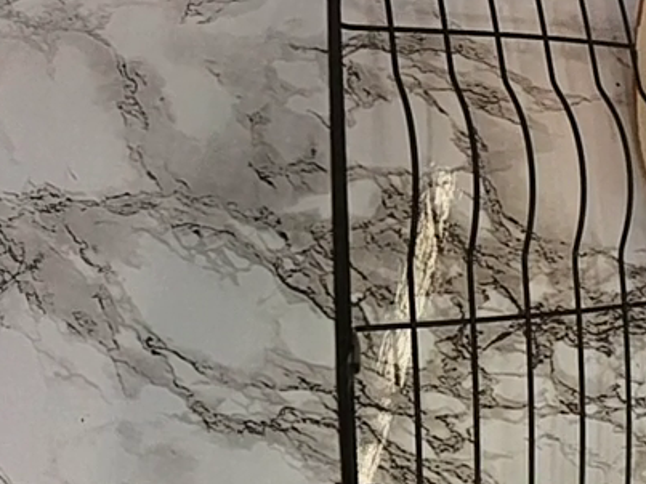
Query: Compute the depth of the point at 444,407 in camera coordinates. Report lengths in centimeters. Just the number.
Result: 23.9
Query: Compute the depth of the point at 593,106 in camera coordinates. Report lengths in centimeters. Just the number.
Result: 25.8
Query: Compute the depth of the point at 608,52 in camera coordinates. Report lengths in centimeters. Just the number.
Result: 26.3
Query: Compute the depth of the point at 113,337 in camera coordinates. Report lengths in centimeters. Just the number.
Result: 24.2
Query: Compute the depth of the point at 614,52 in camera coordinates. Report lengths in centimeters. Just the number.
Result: 26.3
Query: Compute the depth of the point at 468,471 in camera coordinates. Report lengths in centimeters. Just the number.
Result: 23.5
